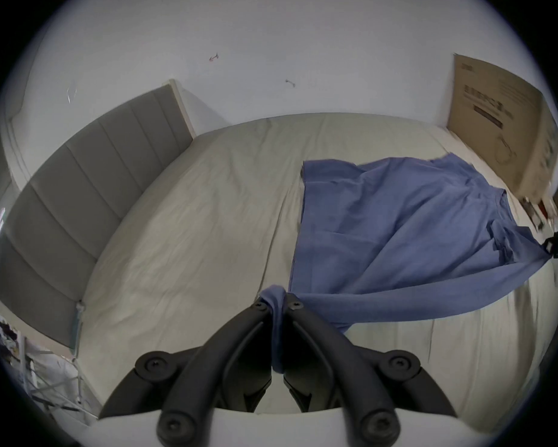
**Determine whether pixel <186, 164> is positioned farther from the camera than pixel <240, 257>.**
Yes

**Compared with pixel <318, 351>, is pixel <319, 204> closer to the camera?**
No

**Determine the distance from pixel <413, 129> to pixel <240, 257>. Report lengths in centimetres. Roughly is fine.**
81

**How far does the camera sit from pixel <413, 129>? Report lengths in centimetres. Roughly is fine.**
51

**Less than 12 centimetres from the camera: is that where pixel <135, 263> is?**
No

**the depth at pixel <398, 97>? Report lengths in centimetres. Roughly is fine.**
56

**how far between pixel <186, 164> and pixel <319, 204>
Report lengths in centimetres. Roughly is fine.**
54

